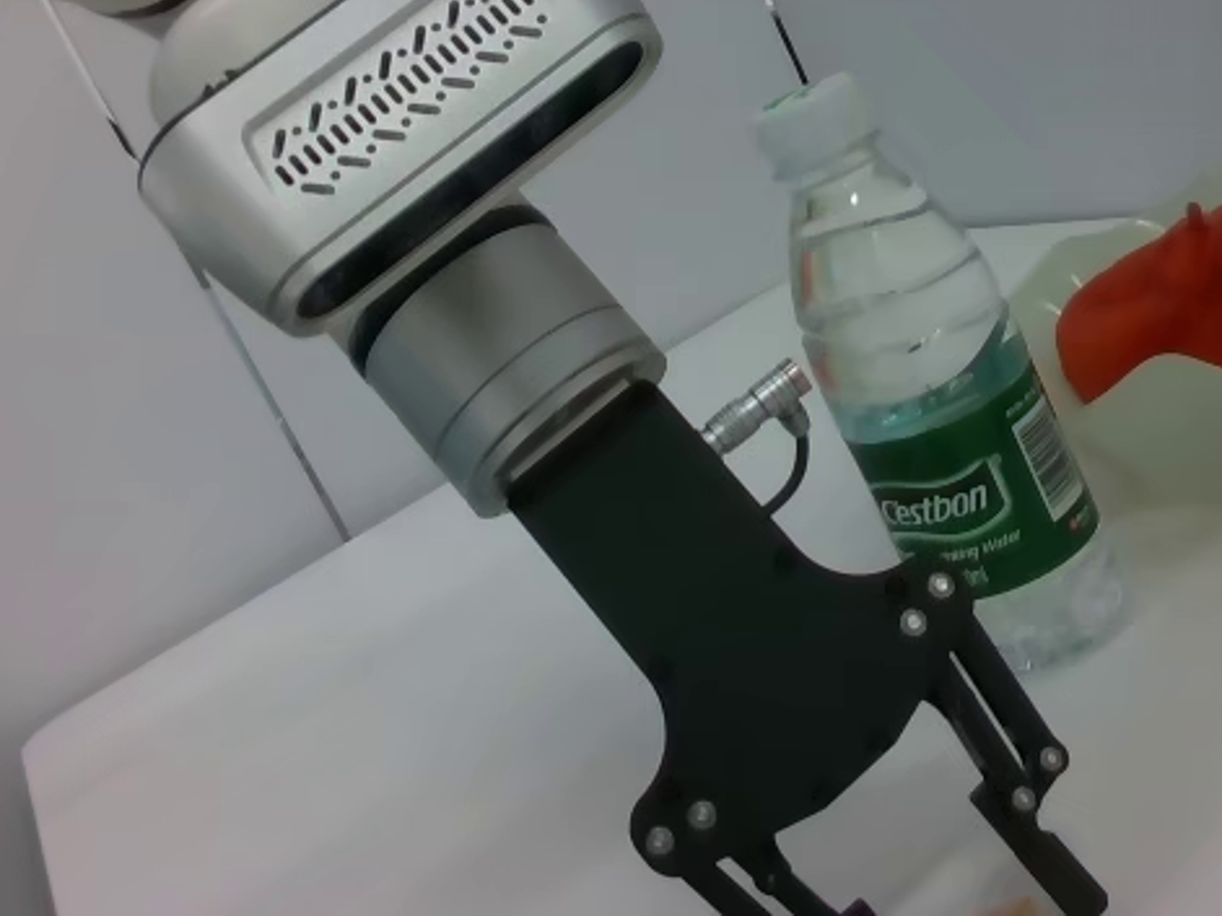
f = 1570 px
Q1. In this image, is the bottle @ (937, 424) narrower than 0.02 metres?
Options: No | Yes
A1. No

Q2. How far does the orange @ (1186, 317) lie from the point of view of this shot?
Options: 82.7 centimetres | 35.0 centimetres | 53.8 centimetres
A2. 53.8 centimetres

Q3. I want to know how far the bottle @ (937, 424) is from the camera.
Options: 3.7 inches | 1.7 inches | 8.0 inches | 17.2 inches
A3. 17.2 inches

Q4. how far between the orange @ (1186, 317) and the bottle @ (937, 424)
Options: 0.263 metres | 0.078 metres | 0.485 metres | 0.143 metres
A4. 0.143 metres

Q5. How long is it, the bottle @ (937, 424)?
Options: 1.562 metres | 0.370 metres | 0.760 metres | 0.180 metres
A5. 0.180 metres

